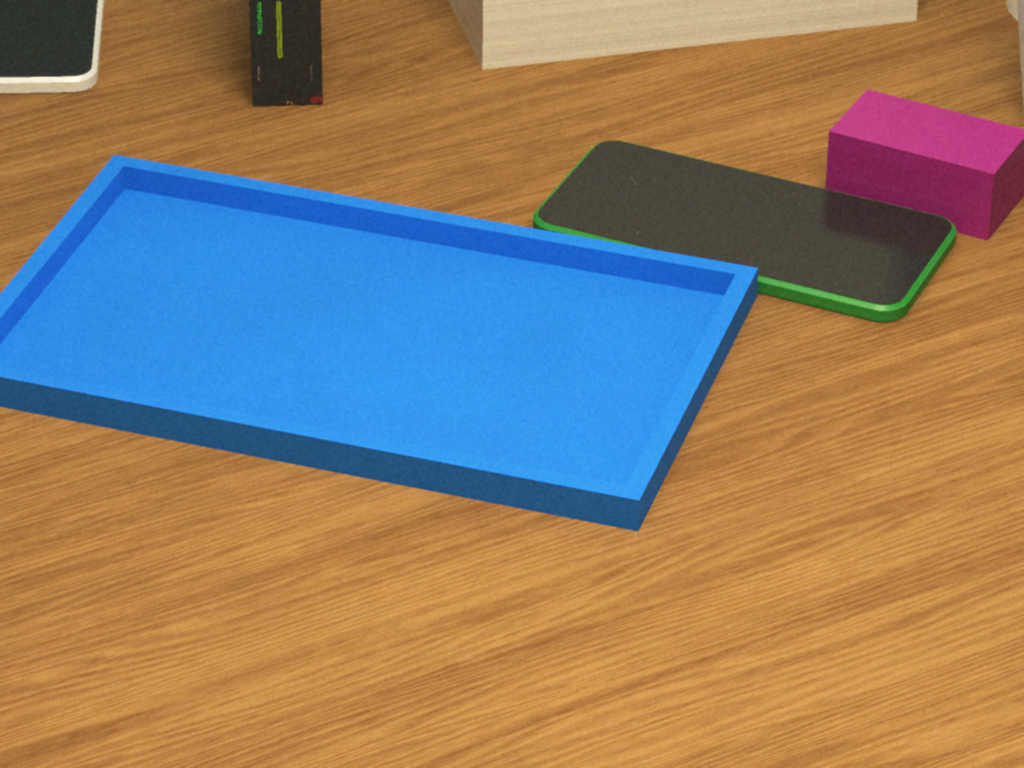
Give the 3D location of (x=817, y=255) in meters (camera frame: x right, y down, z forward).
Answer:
(0.122, -0.051, 1.518)

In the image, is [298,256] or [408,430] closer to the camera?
[408,430]

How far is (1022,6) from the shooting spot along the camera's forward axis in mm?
1586

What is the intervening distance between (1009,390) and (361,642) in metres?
0.29

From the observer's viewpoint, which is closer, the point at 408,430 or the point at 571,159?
the point at 408,430

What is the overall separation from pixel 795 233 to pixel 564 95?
0.514 feet

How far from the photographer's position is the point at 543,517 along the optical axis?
1381mm

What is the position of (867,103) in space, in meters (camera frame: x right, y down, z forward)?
(0.147, -0.116, 1.574)

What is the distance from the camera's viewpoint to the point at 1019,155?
155.3cm

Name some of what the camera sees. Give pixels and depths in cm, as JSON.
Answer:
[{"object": "tray", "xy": [371, 339], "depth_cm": 147.4}, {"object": "phone", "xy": [755, 227], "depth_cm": 153.6}]

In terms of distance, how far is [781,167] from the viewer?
1.59m

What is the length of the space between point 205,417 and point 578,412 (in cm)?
14.1

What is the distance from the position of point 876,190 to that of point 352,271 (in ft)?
0.72

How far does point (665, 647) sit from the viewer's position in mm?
1318

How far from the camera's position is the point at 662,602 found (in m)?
1.34

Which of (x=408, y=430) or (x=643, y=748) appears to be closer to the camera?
(x=643, y=748)

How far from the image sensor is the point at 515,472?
4.530ft

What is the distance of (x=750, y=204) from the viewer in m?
1.55
